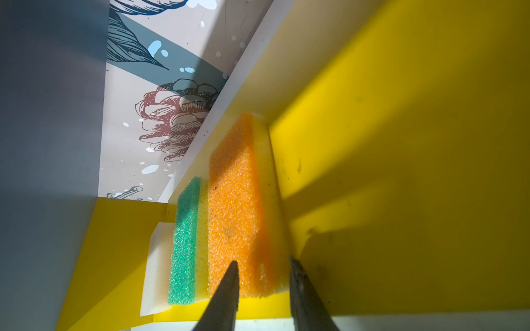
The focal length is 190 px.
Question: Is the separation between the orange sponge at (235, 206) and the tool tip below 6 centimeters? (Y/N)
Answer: Y.

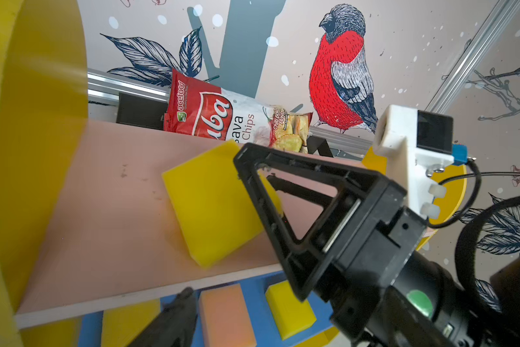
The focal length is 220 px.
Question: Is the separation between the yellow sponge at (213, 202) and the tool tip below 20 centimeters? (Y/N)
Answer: Y.

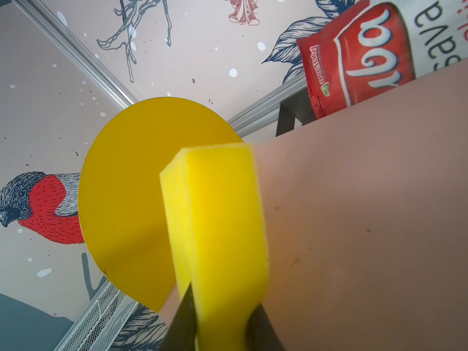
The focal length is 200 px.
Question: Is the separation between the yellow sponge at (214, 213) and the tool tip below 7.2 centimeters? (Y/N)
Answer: Y.

